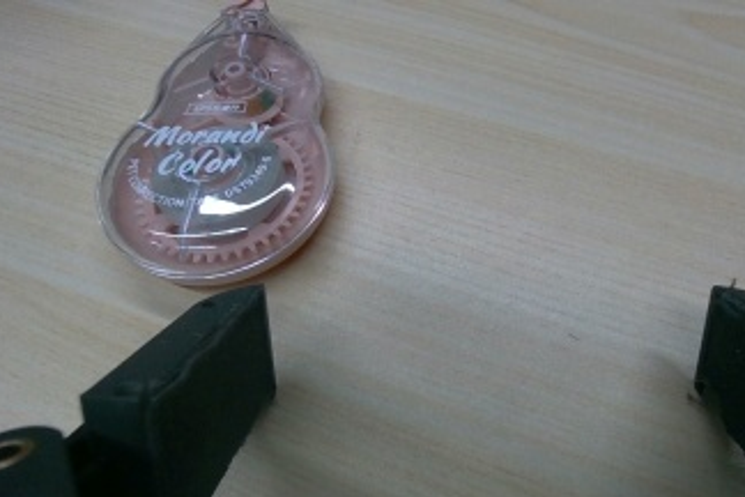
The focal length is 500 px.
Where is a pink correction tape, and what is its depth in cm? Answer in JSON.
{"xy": [217, 182], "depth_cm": 11.0}
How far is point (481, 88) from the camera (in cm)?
14.4
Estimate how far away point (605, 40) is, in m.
0.155
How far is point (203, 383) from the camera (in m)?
0.065
